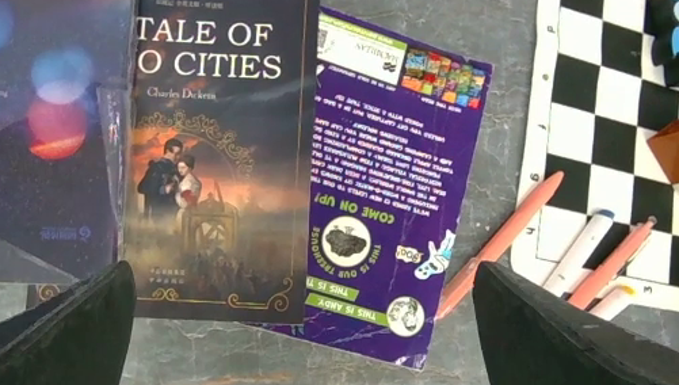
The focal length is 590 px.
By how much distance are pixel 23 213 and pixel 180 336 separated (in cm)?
10.9

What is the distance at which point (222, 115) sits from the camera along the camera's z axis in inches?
12.53

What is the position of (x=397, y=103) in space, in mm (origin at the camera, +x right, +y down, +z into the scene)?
(35, -55, 365)

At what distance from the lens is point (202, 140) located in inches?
12.41

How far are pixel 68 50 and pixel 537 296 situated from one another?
0.872ft

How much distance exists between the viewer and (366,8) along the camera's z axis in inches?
15.44

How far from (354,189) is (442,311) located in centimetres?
9.7

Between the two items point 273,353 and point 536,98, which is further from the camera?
point 536,98

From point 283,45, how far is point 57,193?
0.143m

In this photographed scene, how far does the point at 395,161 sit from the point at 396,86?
1.89 inches

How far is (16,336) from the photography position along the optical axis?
92 millimetres

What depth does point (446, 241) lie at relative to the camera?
1.176 ft

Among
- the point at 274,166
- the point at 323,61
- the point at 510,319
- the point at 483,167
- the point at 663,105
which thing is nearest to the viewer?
the point at 510,319

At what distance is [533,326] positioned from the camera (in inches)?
4.33

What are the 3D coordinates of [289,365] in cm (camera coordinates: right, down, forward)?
(-3.0, 10.3, 34.6)

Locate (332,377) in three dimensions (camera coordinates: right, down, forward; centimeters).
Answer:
(-0.4, 11.2, 35.2)

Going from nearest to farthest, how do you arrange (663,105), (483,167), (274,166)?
1. (274,166)
2. (483,167)
3. (663,105)

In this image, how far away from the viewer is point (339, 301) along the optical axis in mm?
339

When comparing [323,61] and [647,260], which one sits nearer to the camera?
[323,61]

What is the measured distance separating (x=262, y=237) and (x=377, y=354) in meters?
0.100

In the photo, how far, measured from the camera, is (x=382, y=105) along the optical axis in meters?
0.363

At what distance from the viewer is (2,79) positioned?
11.29 inches

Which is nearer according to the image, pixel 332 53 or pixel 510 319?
pixel 510 319
